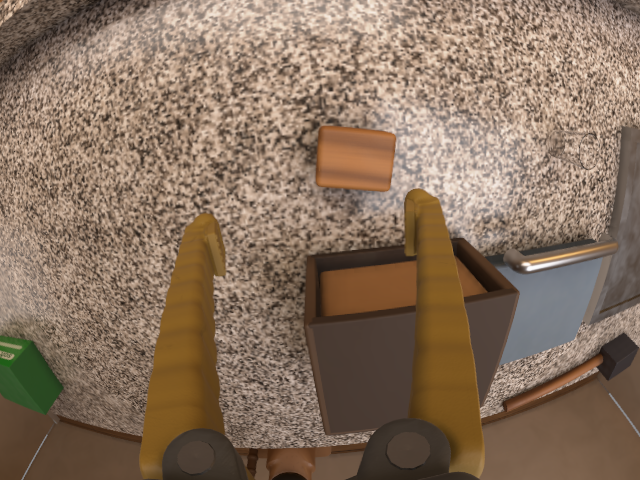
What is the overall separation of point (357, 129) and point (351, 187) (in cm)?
7.5

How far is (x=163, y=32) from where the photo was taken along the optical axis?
342 millimetres

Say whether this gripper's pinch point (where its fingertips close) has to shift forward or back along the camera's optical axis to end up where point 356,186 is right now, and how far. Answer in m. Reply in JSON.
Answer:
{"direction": "forward", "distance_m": 0.153}

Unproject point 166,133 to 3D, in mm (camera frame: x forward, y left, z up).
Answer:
(406, 234, 163)

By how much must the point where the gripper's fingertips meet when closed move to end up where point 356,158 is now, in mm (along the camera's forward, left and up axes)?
(138, -52, 90)

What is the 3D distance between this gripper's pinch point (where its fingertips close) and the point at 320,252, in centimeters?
25.6

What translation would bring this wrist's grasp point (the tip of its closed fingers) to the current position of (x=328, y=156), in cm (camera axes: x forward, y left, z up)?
(13.7, -1.7, 9.2)

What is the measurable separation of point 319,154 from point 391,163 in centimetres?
9.3

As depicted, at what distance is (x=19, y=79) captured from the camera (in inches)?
13.05

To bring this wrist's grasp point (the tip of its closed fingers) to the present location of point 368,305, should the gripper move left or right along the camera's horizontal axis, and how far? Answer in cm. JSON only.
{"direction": "right", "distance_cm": 6.7}

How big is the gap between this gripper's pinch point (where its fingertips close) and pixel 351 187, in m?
0.170

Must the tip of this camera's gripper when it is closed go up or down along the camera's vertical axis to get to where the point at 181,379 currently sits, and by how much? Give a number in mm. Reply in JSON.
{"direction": "down", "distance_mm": 54}

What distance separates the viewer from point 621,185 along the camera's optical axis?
426 millimetres

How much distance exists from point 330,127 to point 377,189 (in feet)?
0.329

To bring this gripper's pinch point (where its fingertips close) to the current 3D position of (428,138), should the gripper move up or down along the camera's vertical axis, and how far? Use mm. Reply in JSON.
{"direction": "up", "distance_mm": 139}

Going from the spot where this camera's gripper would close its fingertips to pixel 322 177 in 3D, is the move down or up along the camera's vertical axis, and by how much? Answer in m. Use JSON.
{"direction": "up", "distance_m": 0.067}

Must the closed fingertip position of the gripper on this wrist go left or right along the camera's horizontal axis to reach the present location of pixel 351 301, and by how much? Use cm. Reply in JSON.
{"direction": "right", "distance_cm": 4.7}

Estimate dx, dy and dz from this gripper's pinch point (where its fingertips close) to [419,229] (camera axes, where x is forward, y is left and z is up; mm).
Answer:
(-64, -63, -6)

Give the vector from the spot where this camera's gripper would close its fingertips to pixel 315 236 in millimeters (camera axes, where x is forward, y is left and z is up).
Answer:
(243, 1, -7)

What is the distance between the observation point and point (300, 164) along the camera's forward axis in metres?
0.432
